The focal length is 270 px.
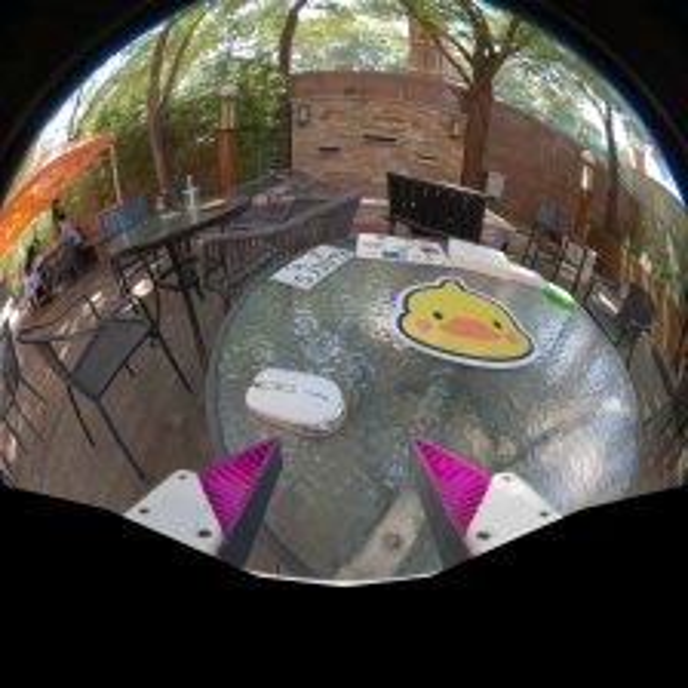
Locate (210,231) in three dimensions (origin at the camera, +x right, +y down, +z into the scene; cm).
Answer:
(-157.4, -130.5, 267.7)

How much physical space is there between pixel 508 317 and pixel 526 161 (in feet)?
15.884

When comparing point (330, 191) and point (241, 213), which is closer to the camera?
point (241, 213)

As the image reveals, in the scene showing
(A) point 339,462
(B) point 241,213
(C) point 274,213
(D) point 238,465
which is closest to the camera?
(D) point 238,465

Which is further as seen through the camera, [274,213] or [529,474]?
[274,213]

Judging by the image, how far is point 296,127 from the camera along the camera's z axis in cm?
290.2

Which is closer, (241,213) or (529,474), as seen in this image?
(529,474)

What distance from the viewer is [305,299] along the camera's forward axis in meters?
0.411

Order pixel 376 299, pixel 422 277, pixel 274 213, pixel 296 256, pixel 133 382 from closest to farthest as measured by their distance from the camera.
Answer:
pixel 376 299 → pixel 422 277 → pixel 296 256 → pixel 133 382 → pixel 274 213

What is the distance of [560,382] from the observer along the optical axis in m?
0.292

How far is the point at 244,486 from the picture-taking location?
0.098 m

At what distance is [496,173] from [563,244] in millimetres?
1562

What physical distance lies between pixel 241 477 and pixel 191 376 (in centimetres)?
133.4

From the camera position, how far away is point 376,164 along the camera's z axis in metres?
3.286

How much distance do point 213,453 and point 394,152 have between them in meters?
4.105

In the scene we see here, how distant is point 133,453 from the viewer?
2.745ft

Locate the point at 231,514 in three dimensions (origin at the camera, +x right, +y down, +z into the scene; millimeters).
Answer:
(-42, 64, 78)

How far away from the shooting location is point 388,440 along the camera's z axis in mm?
240

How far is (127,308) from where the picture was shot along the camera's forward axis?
163.1 cm

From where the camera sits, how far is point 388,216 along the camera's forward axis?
121.2 centimetres

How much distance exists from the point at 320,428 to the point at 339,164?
4.095 m

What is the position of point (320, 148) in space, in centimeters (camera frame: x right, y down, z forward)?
(-34.3, -282.9, 315.1)

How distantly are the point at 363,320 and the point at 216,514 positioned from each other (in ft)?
1.065
